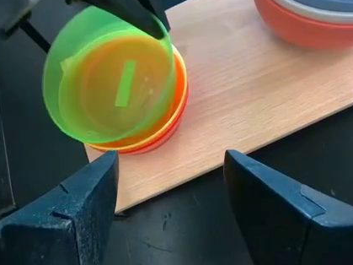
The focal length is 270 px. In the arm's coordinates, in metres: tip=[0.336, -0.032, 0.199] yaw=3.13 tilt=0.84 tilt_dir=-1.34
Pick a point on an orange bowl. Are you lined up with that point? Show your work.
Orange bowl: pixel (178, 96)
Going straight down, the gripper lands at: (212, 217)
Gap right in the picture ≈ -0.013 m
Gap up in the picture ≈ 0.089 m
Picture right, in the arm's axes = (cos(yaw), sin(yaw)) = (cos(3.13), sin(3.13)) = (-1.000, 0.012)
Picture up, in the arm's axes = (-sin(yaw), cos(yaw)) = (-0.012, -1.000)
Move = gap right × picture right + gap up × picture up = -0.013 × (-1.000, 0.012) + 0.089 × (-0.012, -1.000) = (0.012, -0.089) m
Target = tip + move = (0.336, -0.032) + (0.012, -0.089) = (0.348, -0.121) m
Distance to move = √(0.012² + (-0.089)²) = 0.090 m
Lined up (within 0.02 m)? 0.090 ≥ 0.02, so no
